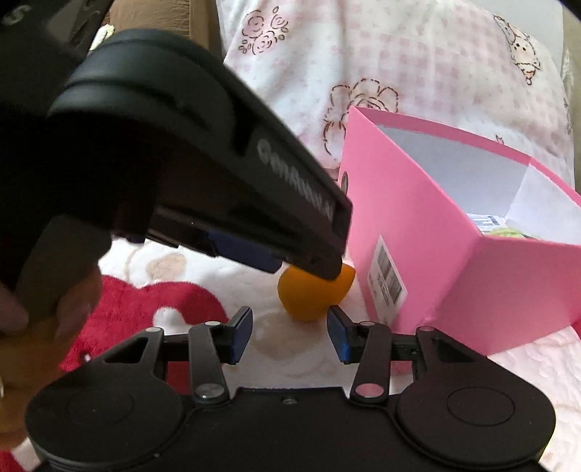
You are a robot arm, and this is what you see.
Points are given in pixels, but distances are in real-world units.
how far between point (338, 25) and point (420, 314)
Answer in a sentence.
A string stretched from point (338, 25) to point (420, 314) would measure 353 millimetres.
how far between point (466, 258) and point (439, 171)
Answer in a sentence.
A string stretched from point (466, 258) to point (439, 171) would measure 231 millimetres.
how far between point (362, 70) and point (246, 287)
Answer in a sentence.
A string stretched from point (362, 70) to point (246, 287) would measure 307 millimetres.
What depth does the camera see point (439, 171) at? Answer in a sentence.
From where the picture was taken, point (439, 171) is about 270 millimetres away.
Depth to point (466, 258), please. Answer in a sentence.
Point (466, 258) sits 87 millimetres from the camera.
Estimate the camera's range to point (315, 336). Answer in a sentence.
Seen from the camera, point (315, 336) lies at a depth of 173 millimetres.
